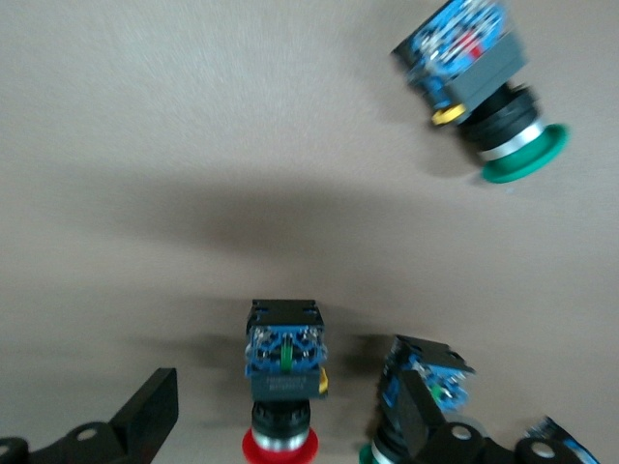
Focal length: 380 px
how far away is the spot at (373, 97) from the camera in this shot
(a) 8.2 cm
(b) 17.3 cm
b
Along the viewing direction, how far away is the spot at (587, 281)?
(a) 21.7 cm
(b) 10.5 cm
a
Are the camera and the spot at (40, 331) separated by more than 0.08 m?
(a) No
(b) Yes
b
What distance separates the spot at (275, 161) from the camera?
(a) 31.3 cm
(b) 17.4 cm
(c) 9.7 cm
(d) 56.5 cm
b
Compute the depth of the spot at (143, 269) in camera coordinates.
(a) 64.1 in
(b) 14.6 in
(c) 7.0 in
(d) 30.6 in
c
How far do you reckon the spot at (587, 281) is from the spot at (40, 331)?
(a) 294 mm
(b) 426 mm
a
